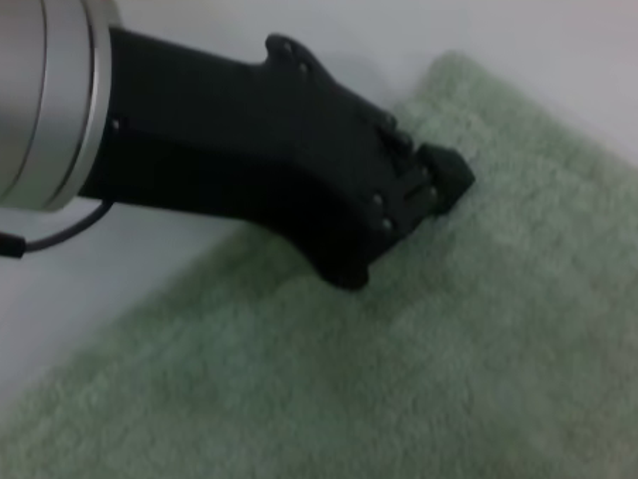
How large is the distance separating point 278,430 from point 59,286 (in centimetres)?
9.1

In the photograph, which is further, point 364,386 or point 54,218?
point 54,218

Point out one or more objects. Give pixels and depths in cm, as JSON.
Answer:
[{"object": "towel", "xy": [473, 414], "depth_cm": 25.8}]

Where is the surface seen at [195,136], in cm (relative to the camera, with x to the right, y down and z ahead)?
(-2.9, -2.4, 19.8)

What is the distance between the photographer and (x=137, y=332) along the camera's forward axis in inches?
10.89

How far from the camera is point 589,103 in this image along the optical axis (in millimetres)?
312

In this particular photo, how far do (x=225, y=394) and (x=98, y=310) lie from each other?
0.176 feet

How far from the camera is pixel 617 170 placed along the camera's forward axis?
0.297m

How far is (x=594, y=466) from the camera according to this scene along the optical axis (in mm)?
249

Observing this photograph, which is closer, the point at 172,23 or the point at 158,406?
the point at 158,406

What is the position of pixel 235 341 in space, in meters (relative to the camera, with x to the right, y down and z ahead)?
(-0.027, 0.033, 0.274)

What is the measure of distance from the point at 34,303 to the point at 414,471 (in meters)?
0.136

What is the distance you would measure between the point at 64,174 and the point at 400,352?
0.126 metres

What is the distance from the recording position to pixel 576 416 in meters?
0.256

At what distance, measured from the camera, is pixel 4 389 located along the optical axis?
0.882ft

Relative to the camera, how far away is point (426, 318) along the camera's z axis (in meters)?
0.274

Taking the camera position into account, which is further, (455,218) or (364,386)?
(455,218)

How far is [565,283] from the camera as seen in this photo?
0.278 m
